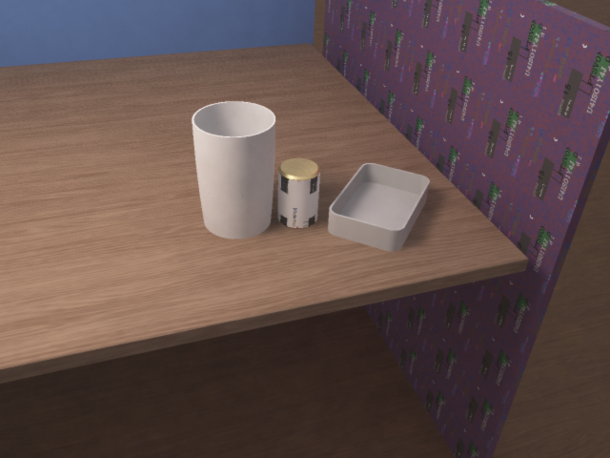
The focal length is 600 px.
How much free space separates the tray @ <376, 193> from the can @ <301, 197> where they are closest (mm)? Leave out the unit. 25
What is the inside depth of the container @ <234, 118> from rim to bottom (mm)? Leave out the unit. 200
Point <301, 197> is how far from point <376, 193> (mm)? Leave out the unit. 211
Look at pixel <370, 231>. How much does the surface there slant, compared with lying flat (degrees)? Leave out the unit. 90
